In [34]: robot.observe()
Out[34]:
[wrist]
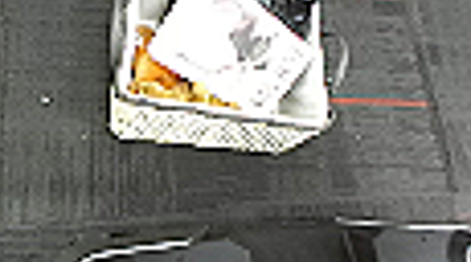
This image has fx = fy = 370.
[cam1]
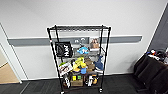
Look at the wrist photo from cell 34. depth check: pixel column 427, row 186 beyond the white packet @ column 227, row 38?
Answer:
yes
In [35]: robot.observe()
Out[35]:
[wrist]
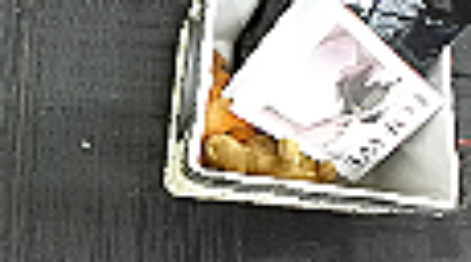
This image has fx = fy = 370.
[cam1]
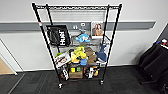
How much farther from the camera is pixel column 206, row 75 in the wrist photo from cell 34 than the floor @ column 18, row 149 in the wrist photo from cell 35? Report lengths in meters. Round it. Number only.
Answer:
0.16
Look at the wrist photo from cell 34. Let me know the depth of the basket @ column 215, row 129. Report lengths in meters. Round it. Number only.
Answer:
0.67
